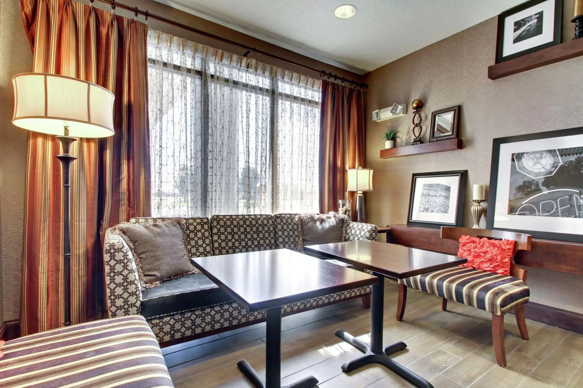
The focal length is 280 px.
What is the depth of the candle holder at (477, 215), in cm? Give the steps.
Edges: (477, 199), (477, 228)
Actual span ≈ 27.1 cm
Apparent span = 228 − 199 = 29 px
Distance from the camera = focal length × actual span / apparent span = 280 × 27.1 / 29 = 261.7 cm
